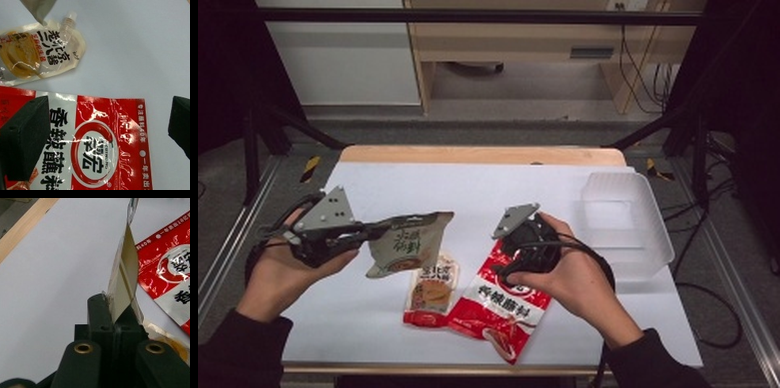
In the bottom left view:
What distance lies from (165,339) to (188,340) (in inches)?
1.19

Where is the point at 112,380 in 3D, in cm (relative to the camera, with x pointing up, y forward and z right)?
(-3.2, 8.2, 0.6)

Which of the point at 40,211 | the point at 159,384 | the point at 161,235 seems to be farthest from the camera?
the point at 40,211

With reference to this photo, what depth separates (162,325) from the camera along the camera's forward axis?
1.054ft

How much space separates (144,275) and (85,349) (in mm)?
315

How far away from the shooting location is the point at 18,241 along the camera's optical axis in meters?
0.527

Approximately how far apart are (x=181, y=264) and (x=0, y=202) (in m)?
1.846

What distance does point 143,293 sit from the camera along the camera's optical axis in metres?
0.357

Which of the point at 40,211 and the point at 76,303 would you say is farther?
the point at 40,211

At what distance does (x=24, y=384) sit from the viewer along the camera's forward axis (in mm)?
57

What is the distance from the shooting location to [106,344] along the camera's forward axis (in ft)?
0.264

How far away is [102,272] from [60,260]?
0.095 metres

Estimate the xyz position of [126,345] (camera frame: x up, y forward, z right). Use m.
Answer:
(-0.019, 0.080, 0.011)

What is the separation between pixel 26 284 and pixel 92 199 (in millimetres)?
260

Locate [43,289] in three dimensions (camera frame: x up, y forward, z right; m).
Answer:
(0.006, 0.404, -0.094)

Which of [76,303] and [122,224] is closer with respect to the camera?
[76,303]

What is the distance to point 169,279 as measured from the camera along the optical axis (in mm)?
359

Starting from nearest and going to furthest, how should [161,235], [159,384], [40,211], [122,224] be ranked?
1. [159,384]
2. [161,235]
3. [122,224]
4. [40,211]

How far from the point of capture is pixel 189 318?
0.309 meters

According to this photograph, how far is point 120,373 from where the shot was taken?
0.267 ft

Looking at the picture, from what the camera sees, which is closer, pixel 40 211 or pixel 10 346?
pixel 10 346

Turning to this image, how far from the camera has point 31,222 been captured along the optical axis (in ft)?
1.837

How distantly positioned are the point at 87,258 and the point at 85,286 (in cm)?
6.7
